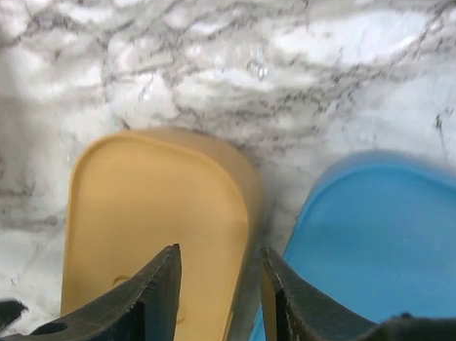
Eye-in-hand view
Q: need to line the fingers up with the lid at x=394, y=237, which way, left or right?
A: Right.
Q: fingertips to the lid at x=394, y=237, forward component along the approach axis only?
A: 18 millimetres.
